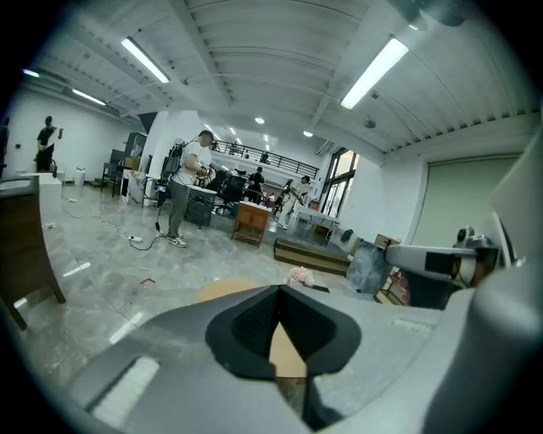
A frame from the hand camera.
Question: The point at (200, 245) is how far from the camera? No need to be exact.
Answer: Roughly 1.7 m from the viewpoint.

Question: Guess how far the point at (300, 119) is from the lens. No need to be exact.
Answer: That's 2.1 m.

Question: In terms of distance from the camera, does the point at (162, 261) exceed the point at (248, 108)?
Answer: Nope

